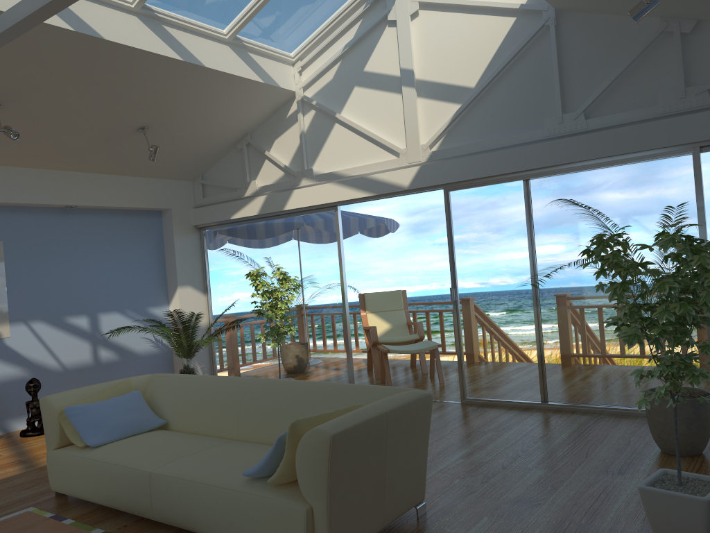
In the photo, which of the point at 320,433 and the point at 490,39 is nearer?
the point at 320,433

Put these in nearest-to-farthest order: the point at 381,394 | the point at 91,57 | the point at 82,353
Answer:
the point at 381,394 → the point at 91,57 → the point at 82,353

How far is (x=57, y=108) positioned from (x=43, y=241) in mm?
1589

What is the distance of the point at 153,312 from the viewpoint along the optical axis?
7321 mm

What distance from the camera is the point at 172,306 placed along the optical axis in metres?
7.46

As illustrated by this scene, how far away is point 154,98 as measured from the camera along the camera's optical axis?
578cm

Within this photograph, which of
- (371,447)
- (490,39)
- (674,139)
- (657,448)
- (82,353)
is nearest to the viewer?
(371,447)

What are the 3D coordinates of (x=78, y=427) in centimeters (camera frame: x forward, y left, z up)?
(375, 169, -98)

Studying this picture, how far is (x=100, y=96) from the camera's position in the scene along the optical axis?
545cm

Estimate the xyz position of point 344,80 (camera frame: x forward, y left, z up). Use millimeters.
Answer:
(6273, 103, 1899)

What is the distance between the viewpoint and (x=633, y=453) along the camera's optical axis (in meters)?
3.87

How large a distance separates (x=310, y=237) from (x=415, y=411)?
3.81 metres

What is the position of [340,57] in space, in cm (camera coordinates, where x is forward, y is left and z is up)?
(630, 15, 214)

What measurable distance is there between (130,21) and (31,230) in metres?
2.51

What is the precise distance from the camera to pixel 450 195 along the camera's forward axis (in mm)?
5595

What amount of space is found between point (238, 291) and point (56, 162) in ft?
7.91

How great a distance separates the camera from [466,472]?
148 inches

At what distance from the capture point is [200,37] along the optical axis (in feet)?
18.4

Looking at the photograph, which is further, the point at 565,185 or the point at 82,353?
the point at 82,353

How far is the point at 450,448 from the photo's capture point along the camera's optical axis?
4279 millimetres

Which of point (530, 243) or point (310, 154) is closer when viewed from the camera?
point (530, 243)

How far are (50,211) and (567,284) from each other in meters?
5.15

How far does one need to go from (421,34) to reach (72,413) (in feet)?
14.2
